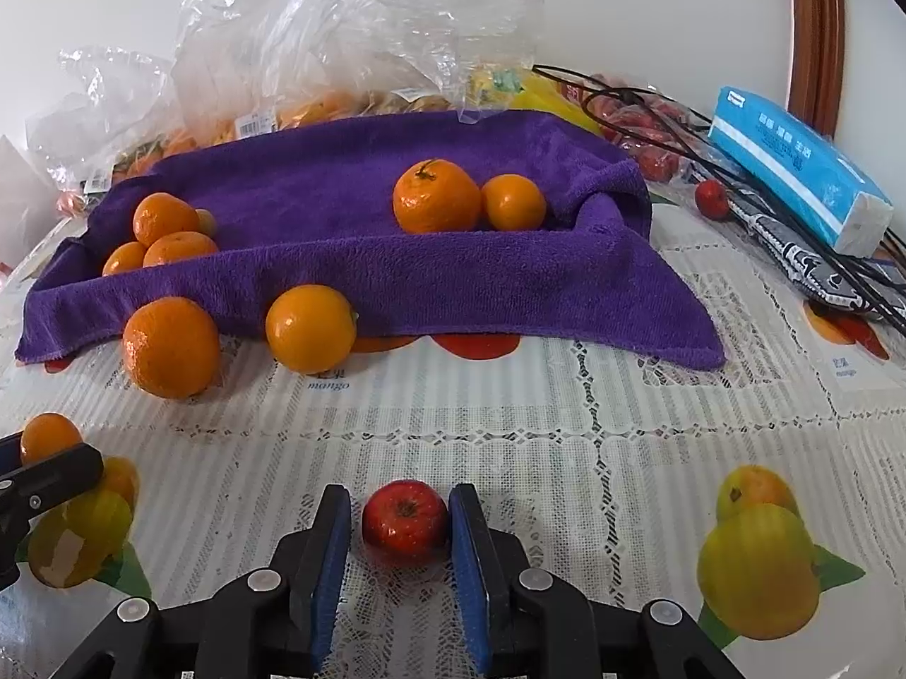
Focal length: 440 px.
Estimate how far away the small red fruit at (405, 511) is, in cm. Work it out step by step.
Physical span ~ 2.3 cm
Endpoints: (405, 480), (405, 567)
Span in pixels = 567 - 480 = 87 px
Depth = focal length * physical span / span in pixels = 440 * 2.3 / 87 = 11.6 cm
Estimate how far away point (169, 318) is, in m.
0.150
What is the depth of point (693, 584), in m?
0.096
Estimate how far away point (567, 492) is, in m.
0.124
